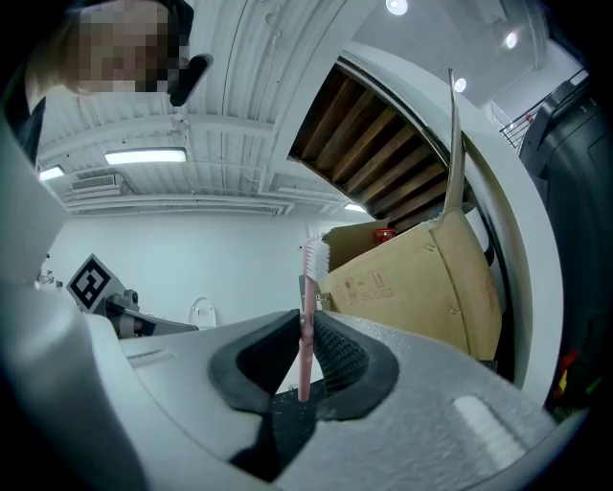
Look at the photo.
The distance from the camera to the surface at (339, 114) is 123.5 centimeters.
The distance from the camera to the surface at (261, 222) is 265.5 centimeters.
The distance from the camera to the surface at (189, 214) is 211.2 centimeters.
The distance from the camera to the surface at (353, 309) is 40.5 centimeters.
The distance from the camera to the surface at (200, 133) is 126.8 centimeters.
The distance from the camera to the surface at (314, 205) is 312.9 centimeters.
